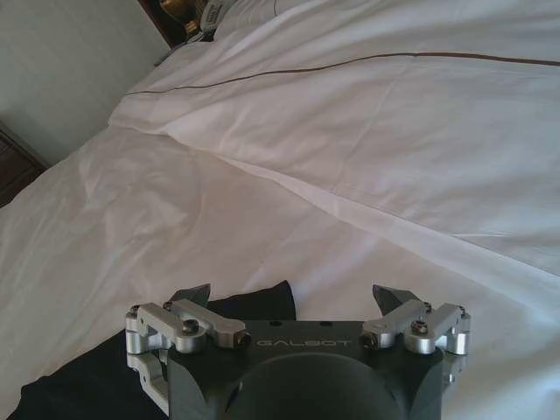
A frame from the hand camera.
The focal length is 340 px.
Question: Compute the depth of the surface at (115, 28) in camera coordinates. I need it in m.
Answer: approx. 2.889 metres

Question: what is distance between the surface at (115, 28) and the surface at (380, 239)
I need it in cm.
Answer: approx. 335.2 centimetres

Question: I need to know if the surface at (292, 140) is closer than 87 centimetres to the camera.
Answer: yep

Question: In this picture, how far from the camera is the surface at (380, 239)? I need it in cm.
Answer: approx. 33.3 centimetres

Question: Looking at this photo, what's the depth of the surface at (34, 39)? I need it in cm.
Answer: approx. 262.1 centimetres

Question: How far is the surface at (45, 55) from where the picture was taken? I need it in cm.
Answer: approx. 268.2 centimetres

